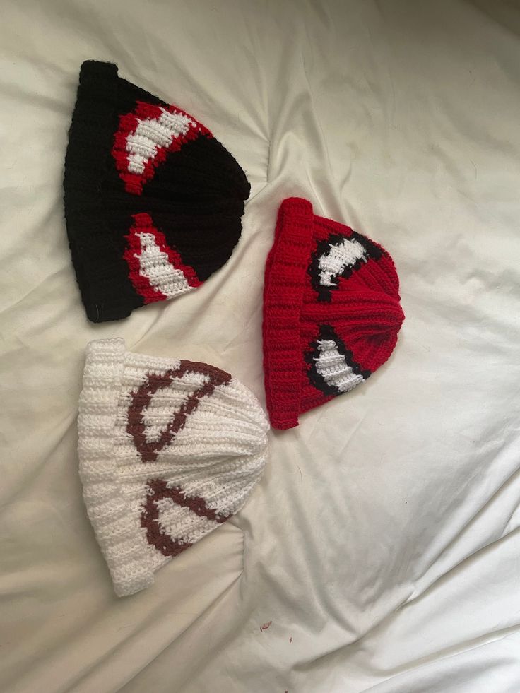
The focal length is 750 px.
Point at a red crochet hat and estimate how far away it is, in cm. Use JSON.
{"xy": [323, 311], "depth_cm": 72.7}
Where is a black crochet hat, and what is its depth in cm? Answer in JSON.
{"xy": [144, 196], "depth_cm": 68.6}
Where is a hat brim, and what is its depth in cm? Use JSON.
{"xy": [89, 198], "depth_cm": 65.8}
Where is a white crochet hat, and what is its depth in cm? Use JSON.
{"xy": [162, 455], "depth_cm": 68.8}
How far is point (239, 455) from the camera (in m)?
0.703
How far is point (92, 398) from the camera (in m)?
0.656
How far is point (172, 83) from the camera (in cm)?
69.0
